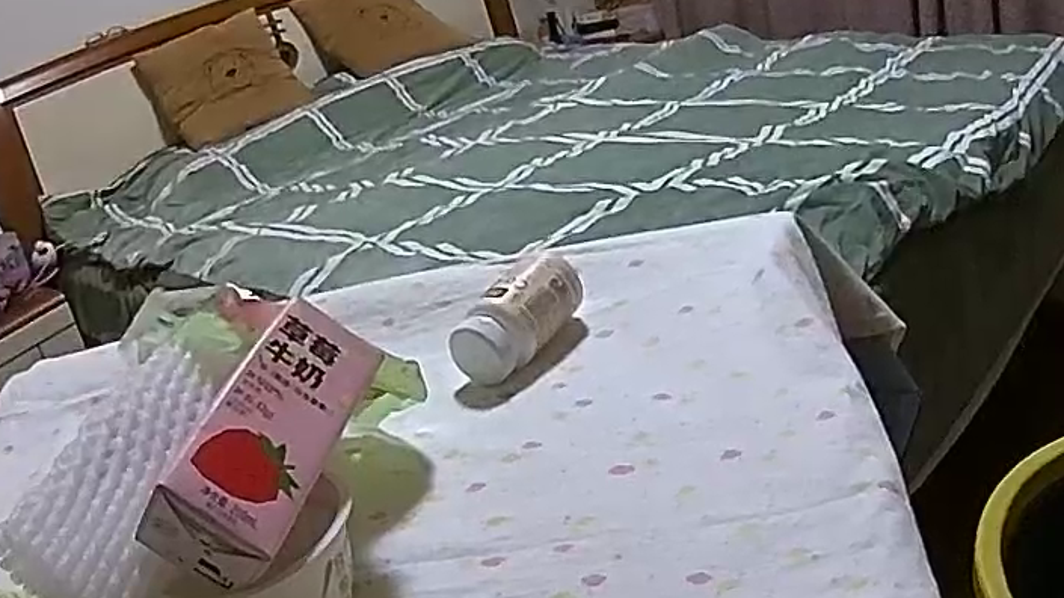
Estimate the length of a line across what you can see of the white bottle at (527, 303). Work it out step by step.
Actual size ≈ 9.2 cm
Endpoints: (463, 373), (567, 261)
Apparent size = sqrt((567 - 463)^2 + (373 - 261)^2) = 153 px
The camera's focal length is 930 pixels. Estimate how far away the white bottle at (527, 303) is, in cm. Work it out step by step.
Depth = focal length * actual size / apparent size = 930 * 9.2 / 153 = 55.9 cm
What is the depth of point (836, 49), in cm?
213.2
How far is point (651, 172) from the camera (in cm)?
145.6
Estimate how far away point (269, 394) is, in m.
0.33
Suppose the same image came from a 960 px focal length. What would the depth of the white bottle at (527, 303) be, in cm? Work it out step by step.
Depth = focal length * actual size / apparent size = 960 * 9.2 / 153 = 57.7 cm
